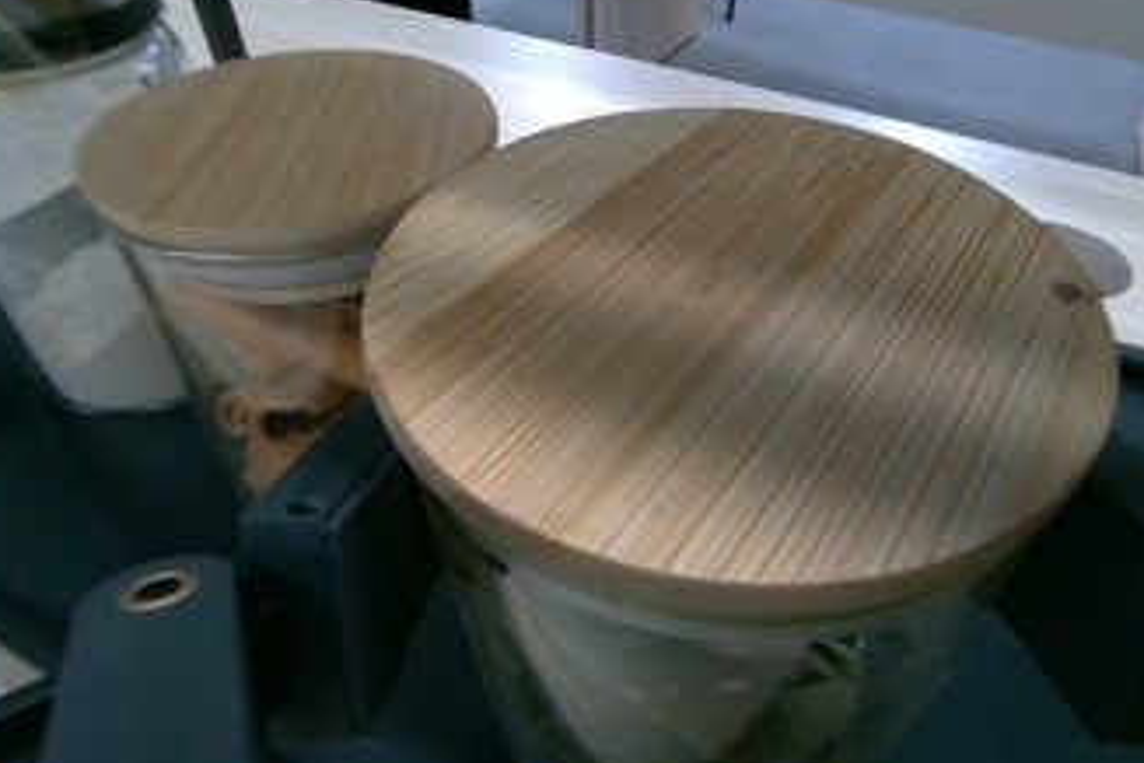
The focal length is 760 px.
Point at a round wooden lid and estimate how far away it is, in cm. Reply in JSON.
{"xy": [739, 351], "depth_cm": 7.4}
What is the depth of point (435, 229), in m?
0.09
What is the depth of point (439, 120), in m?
0.17
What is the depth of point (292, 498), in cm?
7.2
